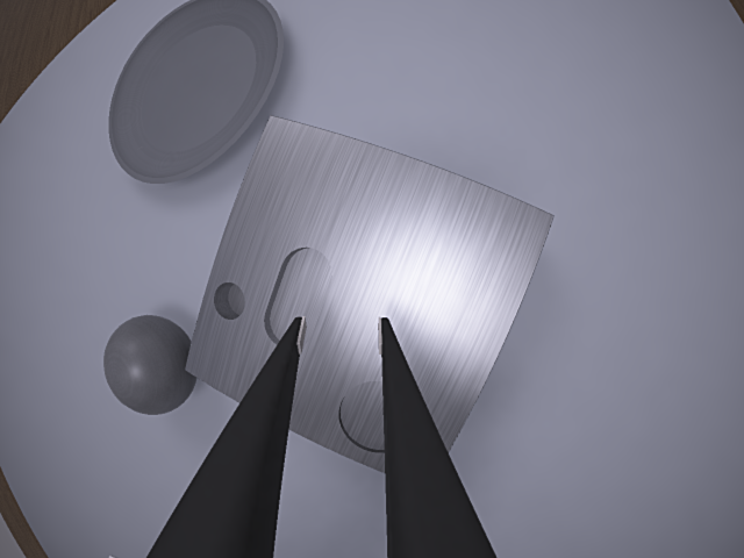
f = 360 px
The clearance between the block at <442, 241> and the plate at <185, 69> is 3 centimeters.
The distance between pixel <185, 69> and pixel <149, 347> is 21 centimeters.
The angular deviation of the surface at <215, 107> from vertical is 90°.
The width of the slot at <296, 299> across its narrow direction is 3 centimeters.
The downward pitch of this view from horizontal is 80°.
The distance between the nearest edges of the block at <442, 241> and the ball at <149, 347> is 1 centimeter.
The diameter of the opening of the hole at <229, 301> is 2 centimeters.
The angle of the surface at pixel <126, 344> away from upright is 52°.
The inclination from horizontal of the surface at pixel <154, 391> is 48°.
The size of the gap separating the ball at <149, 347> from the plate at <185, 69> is 9 centimeters.
